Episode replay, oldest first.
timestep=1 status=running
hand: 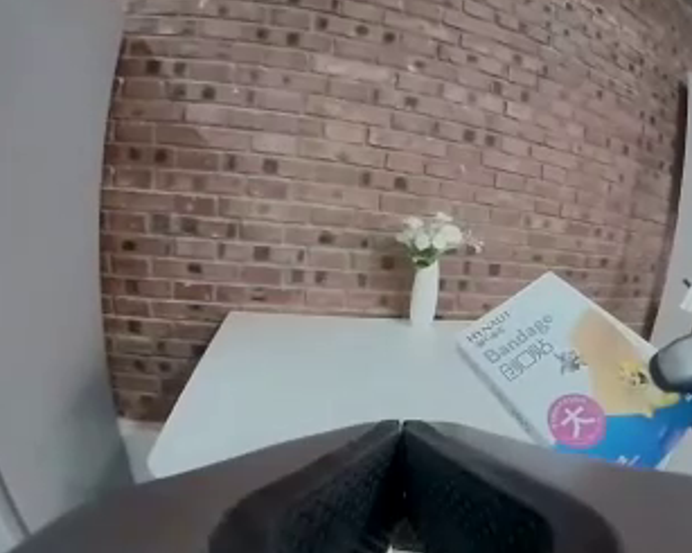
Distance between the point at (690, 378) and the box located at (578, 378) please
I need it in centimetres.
About 5.9 cm apart.
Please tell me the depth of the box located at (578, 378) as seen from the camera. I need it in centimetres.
Depth: 15.4 cm.
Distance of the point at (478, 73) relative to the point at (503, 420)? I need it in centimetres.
Looks like 98.2 cm.
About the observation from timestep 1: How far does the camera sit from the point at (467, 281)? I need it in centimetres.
That's 105.3 cm.
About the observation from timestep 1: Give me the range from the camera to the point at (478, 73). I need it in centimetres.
90.3 cm.
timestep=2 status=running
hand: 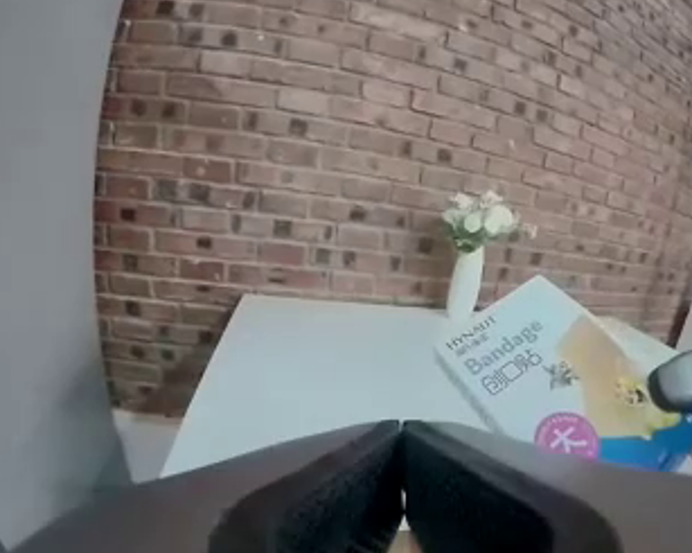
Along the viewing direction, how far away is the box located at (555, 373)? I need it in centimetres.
14.8 cm or so.
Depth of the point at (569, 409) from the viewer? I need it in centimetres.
13.3 cm.
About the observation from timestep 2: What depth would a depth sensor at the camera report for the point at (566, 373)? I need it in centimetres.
It's 14.5 cm away.
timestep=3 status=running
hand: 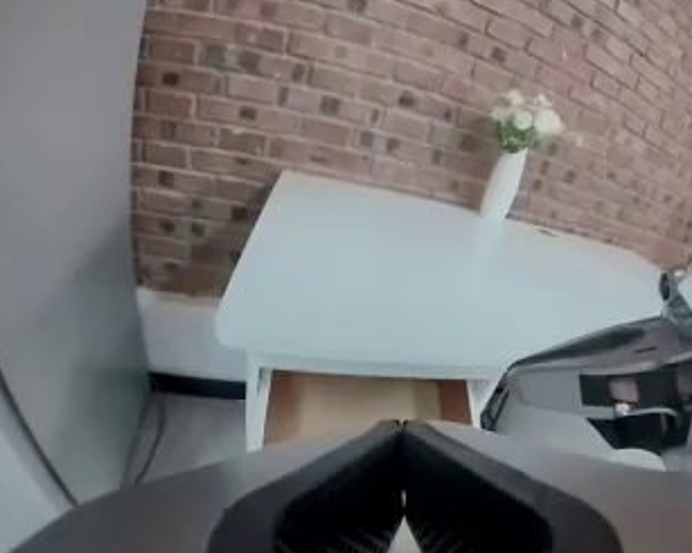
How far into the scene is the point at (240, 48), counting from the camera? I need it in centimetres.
65.6 cm or so.
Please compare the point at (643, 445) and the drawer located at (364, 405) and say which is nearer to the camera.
The point at (643, 445) sits closer.
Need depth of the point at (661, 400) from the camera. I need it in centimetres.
12.1 cm from the camera.
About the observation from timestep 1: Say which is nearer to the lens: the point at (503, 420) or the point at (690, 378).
The point at (690, 378) is closer to the camera.
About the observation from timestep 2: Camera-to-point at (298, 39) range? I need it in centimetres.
About 68.2 cm.
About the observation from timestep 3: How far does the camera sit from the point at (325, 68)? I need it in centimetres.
About 69.3 cm from the camera.
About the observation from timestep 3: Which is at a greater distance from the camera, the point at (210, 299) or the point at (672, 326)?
The point at (210, 299), I'd say.
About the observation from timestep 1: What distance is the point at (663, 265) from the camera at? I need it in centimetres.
It's about 120.5 cm away.
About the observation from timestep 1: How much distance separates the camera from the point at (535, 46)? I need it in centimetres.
Roughly 90.3 cm from the viewpoint.
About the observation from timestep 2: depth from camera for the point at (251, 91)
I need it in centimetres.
I'd say 70.6 cm.
